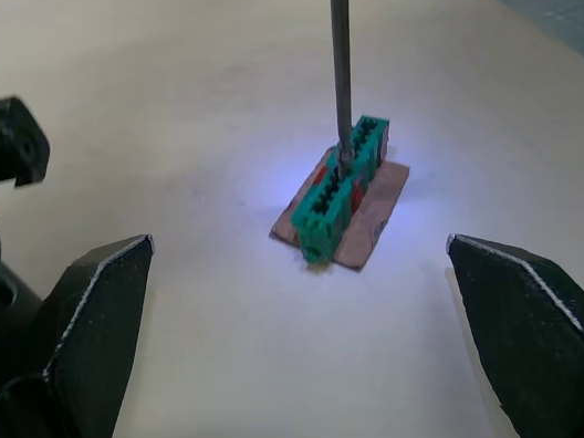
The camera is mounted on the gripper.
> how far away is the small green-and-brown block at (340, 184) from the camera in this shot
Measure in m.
0.116
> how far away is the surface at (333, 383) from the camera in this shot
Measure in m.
0.095
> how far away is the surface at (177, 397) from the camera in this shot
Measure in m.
0.095
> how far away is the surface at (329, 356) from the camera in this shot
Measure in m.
0.099
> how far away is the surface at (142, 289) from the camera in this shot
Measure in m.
0.101
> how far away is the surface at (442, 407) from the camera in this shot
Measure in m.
0.090
